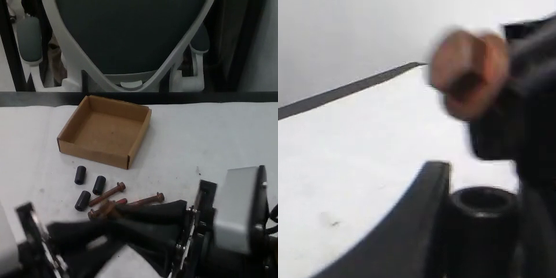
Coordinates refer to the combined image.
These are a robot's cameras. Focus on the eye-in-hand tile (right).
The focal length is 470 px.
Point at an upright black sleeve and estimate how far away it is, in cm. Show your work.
Location: (480, 239)
Edges: (446, 253), (518, 253)
Size in the image = 518 - 446 = 72 px
True size ≈ 1.6 cm
Depth = focal length × true size / size in the image = 470 × 1.6 / 72 = 10.4 cm
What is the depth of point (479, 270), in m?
0.101
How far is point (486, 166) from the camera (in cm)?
48.5
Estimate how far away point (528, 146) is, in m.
0.105
